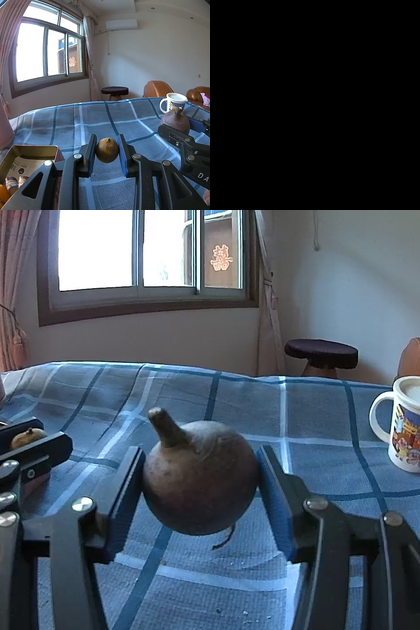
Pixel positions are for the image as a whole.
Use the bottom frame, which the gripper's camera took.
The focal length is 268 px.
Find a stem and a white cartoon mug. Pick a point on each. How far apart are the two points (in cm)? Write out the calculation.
Stem: pixel (171, 430), depth ≈ 9.5 cm
White cartoon mug: pixel (418, 424), depth ≈ 21.5 cm
Offset in the image plane ≈ 25.1 cm
Depth offset = 21.5 − 9.5 = 12.0 cm
Distance = √(offset in the image plane² + depth offset²) = √(25.1² + 12.0²) = 27.8 cm
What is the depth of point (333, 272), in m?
2.04
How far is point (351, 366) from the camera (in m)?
1.78
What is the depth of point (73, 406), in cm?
39.9
